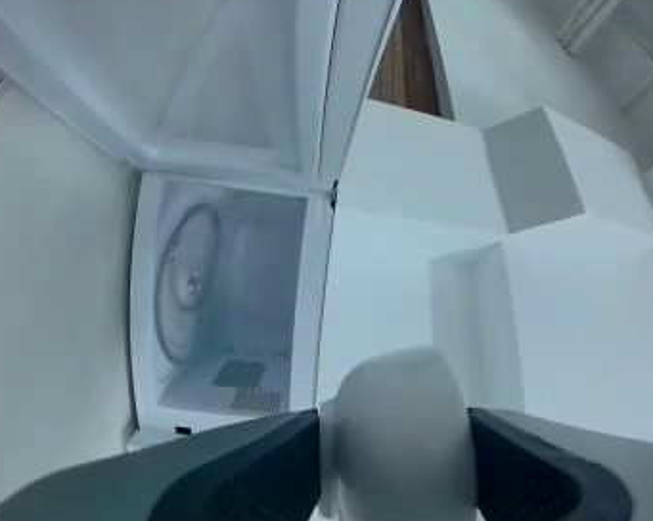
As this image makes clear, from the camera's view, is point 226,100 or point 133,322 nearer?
point 226,100

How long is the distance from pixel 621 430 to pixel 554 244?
1.907 feet

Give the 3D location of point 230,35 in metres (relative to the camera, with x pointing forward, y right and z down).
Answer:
(0.123, -0.052, -0.108)

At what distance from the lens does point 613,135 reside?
1.086m

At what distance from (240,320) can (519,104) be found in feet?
4.367

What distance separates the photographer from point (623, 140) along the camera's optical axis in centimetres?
109.1

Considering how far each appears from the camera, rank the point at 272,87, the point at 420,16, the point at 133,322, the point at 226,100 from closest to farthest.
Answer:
the point at 272,87 < the point at 226,100 < the point at 133,322 < the point at 420,16

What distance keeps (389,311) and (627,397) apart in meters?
0.759

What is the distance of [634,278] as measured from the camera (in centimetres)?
64.7

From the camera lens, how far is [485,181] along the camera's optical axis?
0.677m

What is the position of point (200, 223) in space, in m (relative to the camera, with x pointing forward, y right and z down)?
(0.445, -0.195, -0.056)

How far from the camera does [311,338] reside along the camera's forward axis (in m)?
0.339

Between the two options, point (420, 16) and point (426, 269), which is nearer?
point (426, 269)

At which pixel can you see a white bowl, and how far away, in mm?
[403,491], 83 mm

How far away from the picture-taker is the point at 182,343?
414 millimetres

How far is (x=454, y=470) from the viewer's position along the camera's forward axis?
0.081 m

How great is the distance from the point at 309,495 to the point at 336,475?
0.013m

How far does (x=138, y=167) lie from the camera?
1.002 ft
